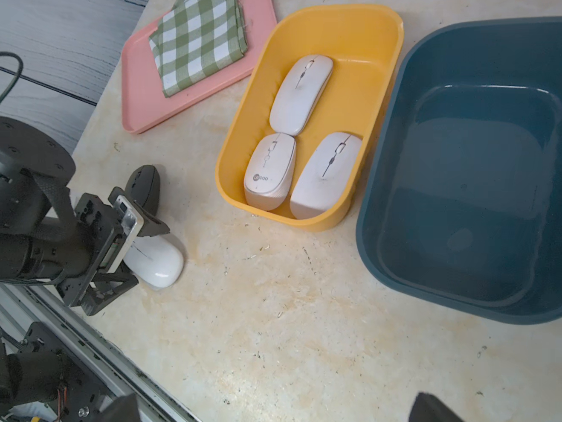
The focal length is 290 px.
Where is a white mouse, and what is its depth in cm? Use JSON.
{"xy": [298, 93], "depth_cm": 35.4}
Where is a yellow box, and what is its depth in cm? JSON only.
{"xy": [355, 33], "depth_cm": 33.9}
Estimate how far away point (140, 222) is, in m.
0.310
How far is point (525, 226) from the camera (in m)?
0.261
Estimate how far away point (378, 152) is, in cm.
26.1
